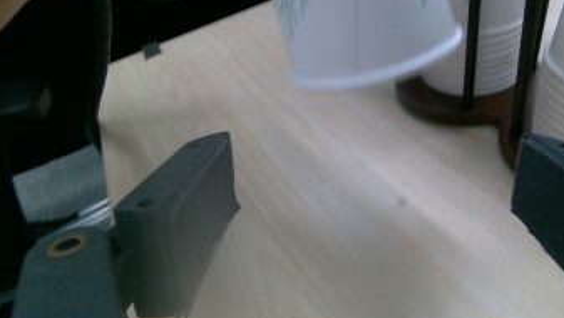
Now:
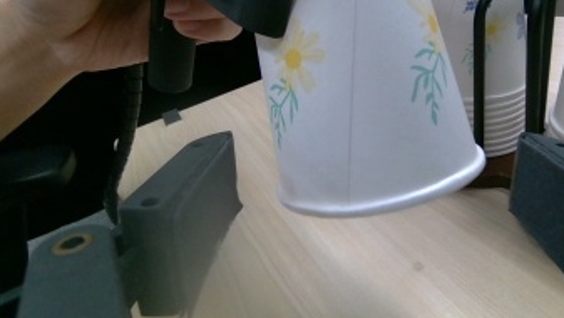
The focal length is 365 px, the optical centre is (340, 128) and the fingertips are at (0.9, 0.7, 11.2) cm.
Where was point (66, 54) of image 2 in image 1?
out of view
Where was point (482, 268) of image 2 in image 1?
[464, 203]
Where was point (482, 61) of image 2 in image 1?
out of view
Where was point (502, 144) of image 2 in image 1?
[494, 82]
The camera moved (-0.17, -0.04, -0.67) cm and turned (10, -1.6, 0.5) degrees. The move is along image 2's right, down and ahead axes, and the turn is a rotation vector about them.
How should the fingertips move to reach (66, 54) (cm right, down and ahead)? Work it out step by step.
Match in image 1: out of view, so can't triangulate
Depth by eye ≈ 21.0 cm
Right of the camera ≈ -16.0 cm
Down from the camera ≈ -4.3 cm
Offset = (right, down, depth) − fingertips = (-16.0, -4.3, 21.0) − (0.9, 0.7, 11.2) = (-16.9, -5.0, 9.8) cm
Between the fingers? no
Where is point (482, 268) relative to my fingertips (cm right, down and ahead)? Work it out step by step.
Match in image 1: (464, 203)
Lens distortion: small
With the camera's turn undone = (464, 203) rotated by (-10, 1.6, -0.5) degrees = (484, 273)
Parallax in y = 273 − 268 = 5 px, too small to triangulate
Depth by eye ≈ 19.1 cm
Right of the camera = (x − centre x) × depth / focal length = (482 − 340) × 19.1 / 365 = 7.4 cm
Down from the camera = (y − centre y) × depth / focal length = (268 − 128) × 19.1 / 365 = 7.3 cm
Offset = (right, down, depth) − fingertips = (7.4, 7.3, 19.1) − (0.9, 0.7, 11.2) = (6.5, 6.6, 7.9) cm
Between the fingers? no
